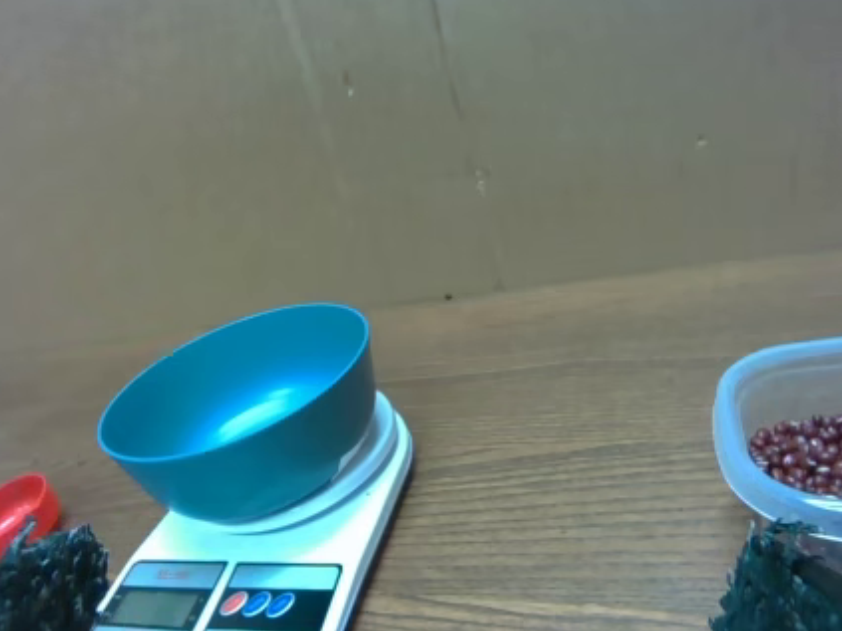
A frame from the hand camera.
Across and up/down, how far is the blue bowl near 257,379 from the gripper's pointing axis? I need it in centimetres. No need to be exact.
12 cm left and 16 cm down

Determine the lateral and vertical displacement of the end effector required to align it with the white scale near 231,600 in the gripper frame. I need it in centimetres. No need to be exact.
10 cm left and 20 cm down

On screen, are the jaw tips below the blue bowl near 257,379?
yes

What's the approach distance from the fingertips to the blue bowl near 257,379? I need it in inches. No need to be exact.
13 in

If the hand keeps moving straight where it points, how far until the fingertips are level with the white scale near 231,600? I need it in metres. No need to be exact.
0.18 m

